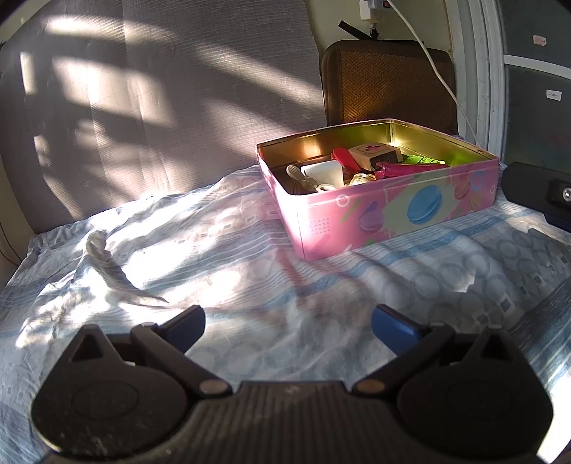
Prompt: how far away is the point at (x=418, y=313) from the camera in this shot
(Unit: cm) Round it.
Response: 19 centimetres

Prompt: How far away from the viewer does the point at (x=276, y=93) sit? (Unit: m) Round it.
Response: 0.46 metres

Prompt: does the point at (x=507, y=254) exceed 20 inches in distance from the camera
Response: No

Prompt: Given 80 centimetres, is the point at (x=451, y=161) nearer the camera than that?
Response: Yes

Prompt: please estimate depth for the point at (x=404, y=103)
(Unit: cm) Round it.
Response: 50 centimetres

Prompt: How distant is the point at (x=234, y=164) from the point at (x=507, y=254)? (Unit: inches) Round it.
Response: 20 inches

